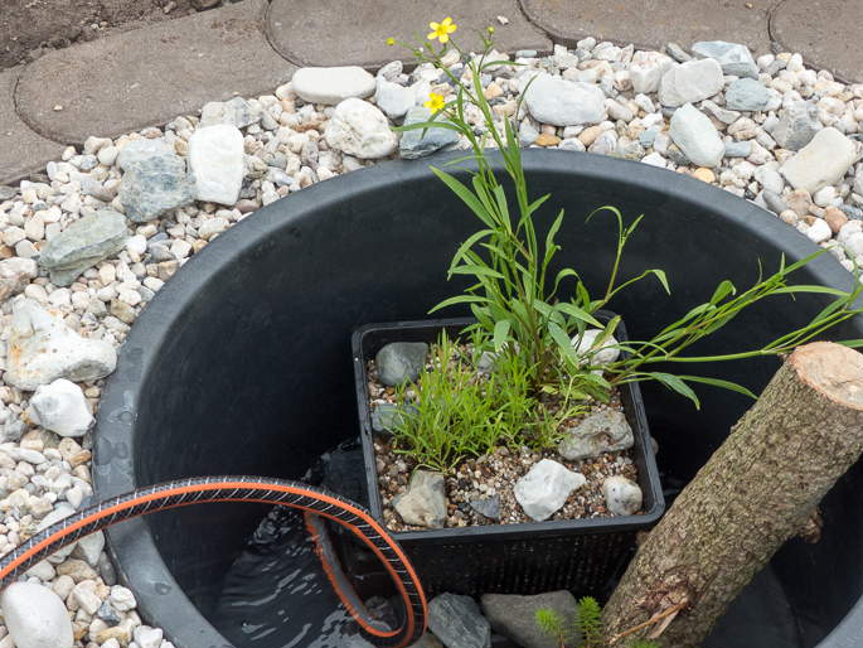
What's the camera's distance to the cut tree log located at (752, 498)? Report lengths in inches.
50.6 in

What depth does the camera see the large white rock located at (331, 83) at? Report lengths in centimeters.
154.5 cm

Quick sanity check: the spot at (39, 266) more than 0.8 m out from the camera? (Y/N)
Y

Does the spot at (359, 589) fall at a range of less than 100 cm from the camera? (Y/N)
N

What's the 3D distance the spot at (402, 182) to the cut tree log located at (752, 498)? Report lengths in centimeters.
48.5 cm

